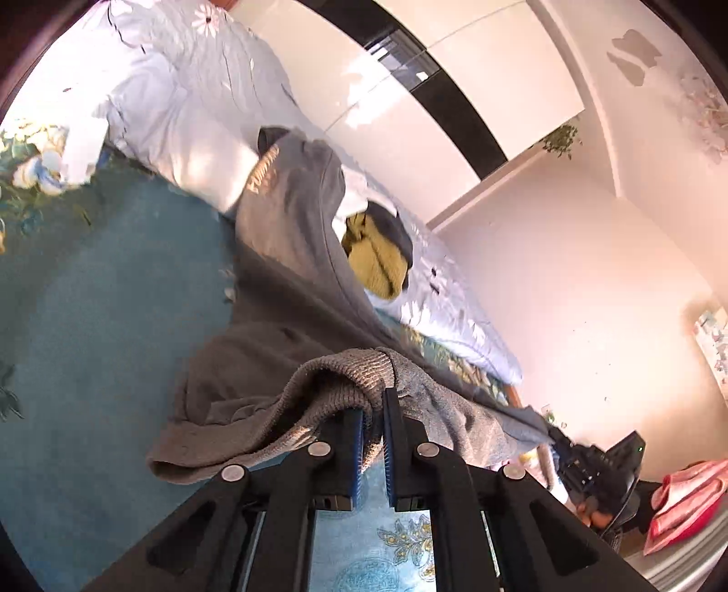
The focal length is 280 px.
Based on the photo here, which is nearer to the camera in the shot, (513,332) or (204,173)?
(204,173)

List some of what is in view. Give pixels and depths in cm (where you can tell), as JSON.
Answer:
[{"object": "grey sweatshirt", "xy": [282, 292], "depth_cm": 32.2}, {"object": "ribbed hem", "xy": [346, 369], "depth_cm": 12.5}, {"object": "teal floral bedspread", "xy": [91, 319]}]

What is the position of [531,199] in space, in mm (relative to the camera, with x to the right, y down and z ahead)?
(1948, -1430, 2698)

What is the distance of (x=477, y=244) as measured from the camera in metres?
3.109

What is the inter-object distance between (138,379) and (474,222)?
12.124 ft

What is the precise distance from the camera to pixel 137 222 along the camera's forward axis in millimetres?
266

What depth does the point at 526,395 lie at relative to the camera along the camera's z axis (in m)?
2.045

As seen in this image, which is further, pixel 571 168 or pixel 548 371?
pixel 571 168

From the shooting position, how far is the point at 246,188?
0.379 metres

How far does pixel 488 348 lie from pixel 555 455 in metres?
0.695

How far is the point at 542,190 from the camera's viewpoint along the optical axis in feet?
8.553

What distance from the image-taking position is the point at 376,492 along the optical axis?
1.097 ft

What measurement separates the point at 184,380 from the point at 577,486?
501 mm

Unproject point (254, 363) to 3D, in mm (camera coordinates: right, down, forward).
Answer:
(-115, 44, 262)

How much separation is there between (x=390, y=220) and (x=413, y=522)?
0.527 meters

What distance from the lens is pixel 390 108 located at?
4.413ft

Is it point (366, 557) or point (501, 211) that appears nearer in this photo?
point (366, 557)

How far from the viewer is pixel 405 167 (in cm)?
169.2
